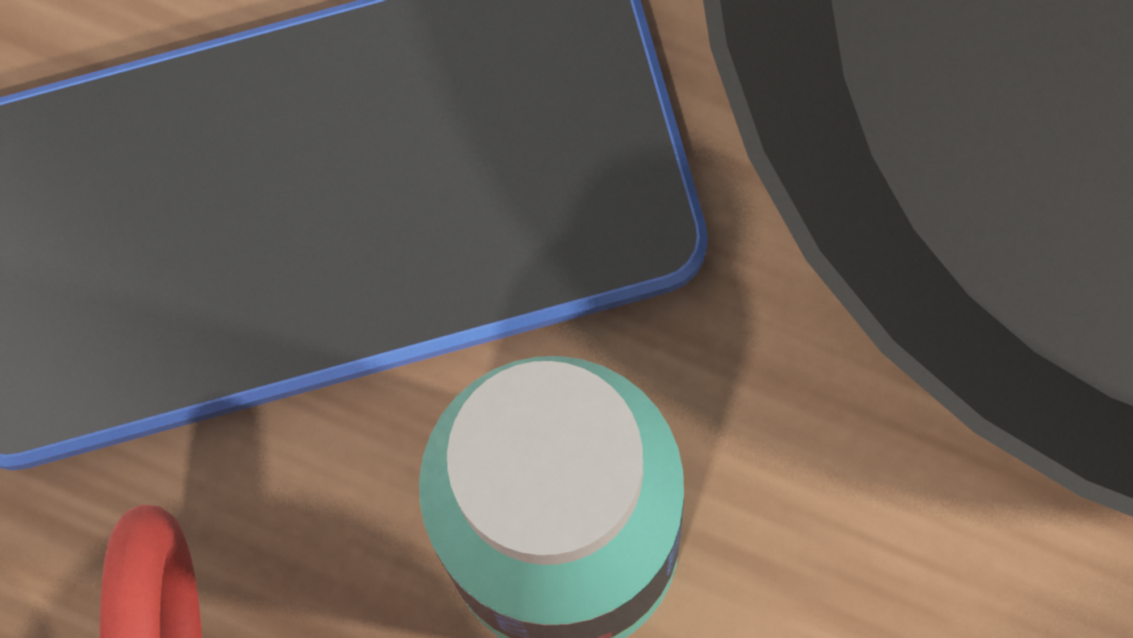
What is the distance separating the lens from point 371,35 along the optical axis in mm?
577

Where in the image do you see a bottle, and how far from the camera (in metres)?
(554, 499), 0.463 metres

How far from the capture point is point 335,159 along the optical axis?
0.57 meters

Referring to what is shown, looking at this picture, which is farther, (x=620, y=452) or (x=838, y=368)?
(x=838, y=368)

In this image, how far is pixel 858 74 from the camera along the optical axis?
1.895 feet

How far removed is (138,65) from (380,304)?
0.07 m

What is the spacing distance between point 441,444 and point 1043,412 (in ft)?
0.38

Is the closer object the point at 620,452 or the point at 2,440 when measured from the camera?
the point at 620,452

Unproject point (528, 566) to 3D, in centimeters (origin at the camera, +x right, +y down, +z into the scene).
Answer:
(-0.6, 3.9, 47.7)

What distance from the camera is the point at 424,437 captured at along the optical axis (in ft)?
1.87

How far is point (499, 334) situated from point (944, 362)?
87 millimetres

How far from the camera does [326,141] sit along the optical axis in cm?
57.3

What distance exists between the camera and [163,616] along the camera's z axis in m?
0.54

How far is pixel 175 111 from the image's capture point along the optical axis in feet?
1.89

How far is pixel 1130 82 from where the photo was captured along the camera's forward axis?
1.889 feet

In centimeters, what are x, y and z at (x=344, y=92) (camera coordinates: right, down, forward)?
(-4.2, -4.3, 57.5)

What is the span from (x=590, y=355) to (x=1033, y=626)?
3.80 inches

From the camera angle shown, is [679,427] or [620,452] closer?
[620,452]
